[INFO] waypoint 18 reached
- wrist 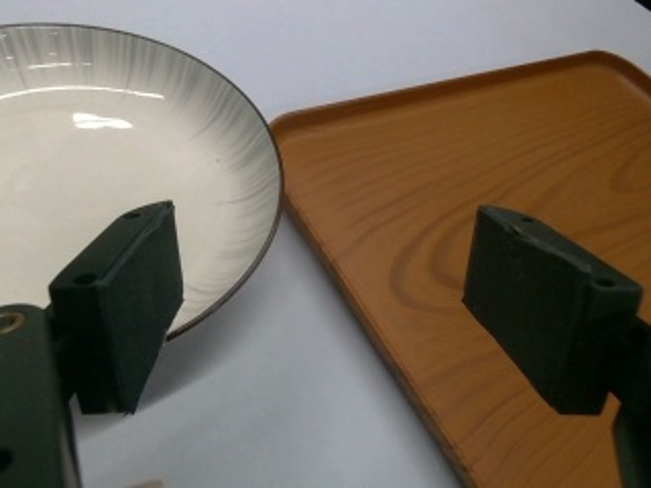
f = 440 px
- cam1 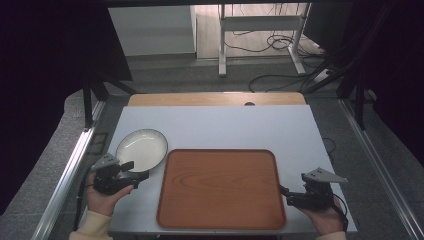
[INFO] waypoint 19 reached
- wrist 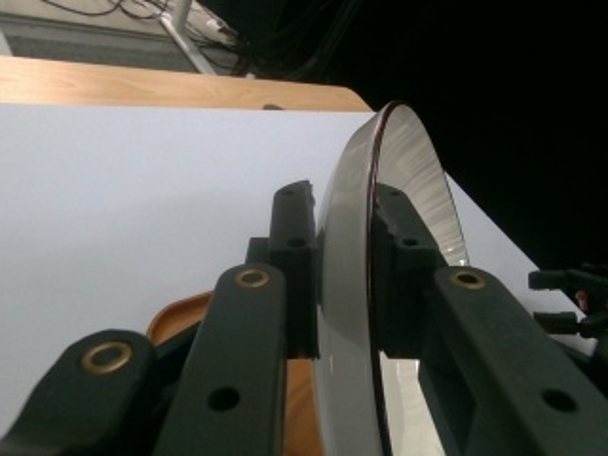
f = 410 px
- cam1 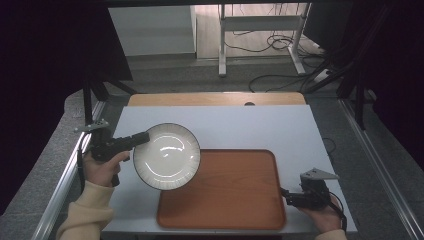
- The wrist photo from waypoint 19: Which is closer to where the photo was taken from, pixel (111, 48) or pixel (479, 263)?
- The nearer one is pixel (479, 263).
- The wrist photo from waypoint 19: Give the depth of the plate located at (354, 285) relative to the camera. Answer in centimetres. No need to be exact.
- It's 9 cm away.
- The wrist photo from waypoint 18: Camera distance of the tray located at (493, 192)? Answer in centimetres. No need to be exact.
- 28 cm from the camera.
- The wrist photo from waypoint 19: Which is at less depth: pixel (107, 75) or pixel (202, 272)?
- That would be pixel (202, 272).
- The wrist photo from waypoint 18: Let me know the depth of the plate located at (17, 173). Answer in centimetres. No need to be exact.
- It's 19 cm away.
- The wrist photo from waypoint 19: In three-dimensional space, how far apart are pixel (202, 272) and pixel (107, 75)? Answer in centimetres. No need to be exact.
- roughly 29 cm
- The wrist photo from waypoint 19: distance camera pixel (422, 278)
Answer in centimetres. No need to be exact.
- 8 cm.
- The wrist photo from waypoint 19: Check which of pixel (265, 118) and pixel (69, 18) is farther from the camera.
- Pixel (69, 18) is deeper.
